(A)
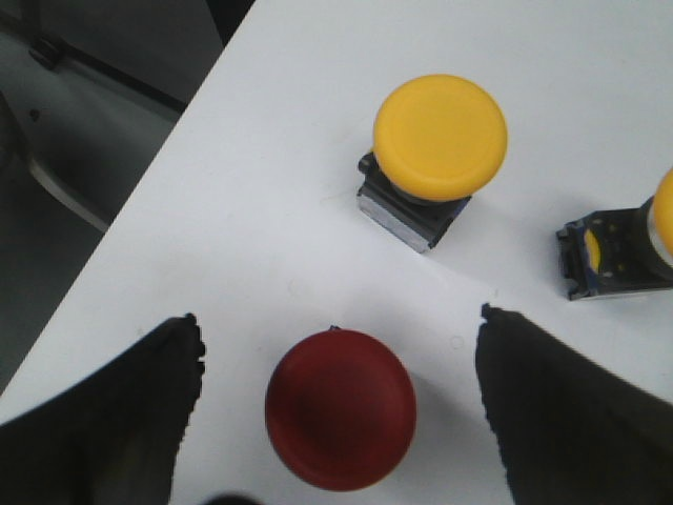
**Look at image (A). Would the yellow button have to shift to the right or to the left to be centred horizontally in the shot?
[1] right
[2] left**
[2]

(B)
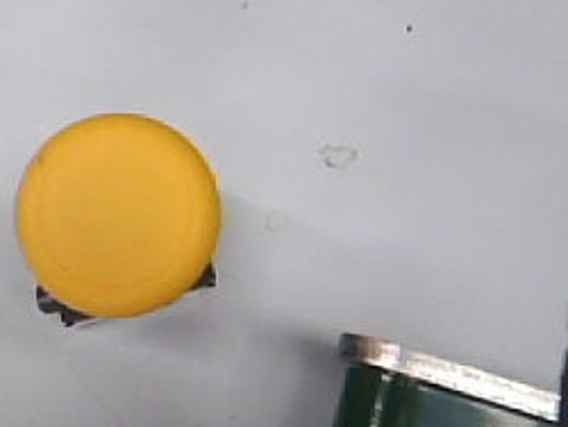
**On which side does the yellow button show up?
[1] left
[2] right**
[1]

